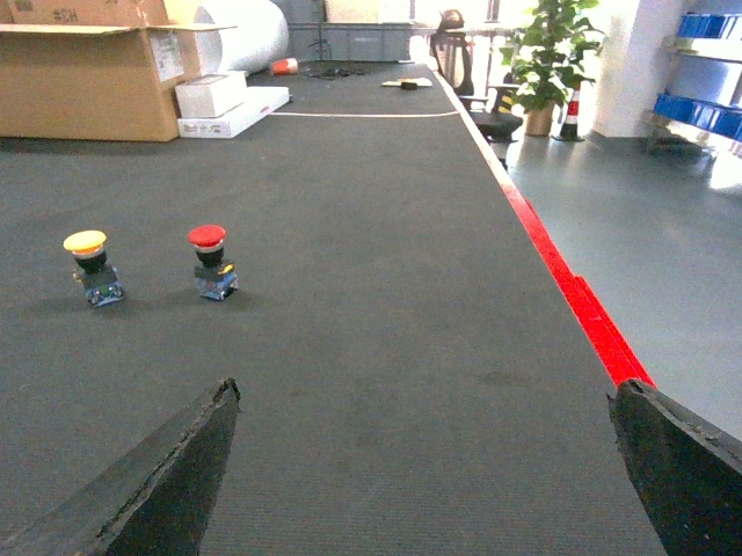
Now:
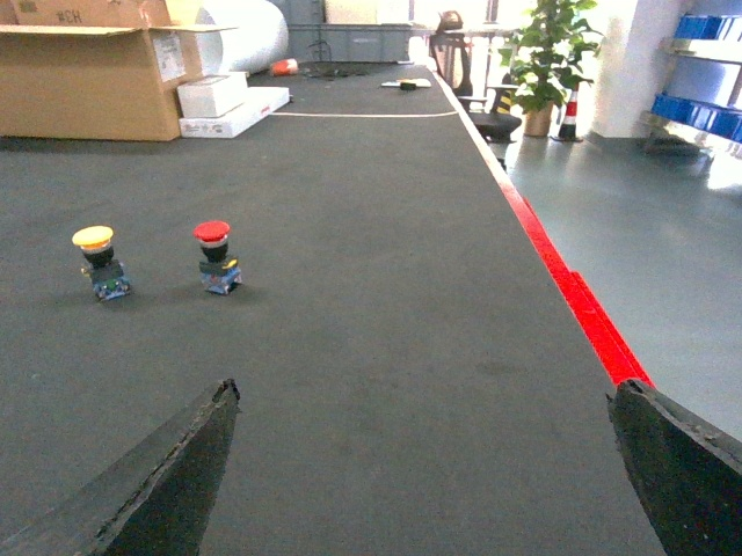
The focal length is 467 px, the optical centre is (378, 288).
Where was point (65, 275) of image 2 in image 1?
[56, 280]
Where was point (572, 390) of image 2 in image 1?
[578, 402]
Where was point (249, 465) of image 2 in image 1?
[243, 481]
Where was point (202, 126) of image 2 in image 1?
[200, 127]
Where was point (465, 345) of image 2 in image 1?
[467, 354]
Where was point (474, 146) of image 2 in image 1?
[476, 146]
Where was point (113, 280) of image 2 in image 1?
[106, 286]
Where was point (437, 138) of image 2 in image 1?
[438, 138]
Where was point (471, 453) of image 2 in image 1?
[474, 469]
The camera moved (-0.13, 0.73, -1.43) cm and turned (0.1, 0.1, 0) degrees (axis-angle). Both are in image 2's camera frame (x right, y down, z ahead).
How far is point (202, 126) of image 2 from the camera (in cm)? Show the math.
Match in image 1: (200, 127)
Lens distortion: small
Without the rotation = (200, 127) rotated by (-0.1, -0.1, 0) degrees = (199, 128)
Disparity in x = 199 - 202 = -3 px, too small to triangulate
Depth by eye ≈ 118.6 cm
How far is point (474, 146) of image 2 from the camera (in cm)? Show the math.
Match in image 1: (476, 146)
Lens distortion: small
Without the rotation = (476, 146) rotated by (-0.1, -0.1, 0) degrees = (475, 147)
Disparity in x = 475 - 474 = 1 px, too small to triangulate
Depth by eye ≈ 114.0 cm
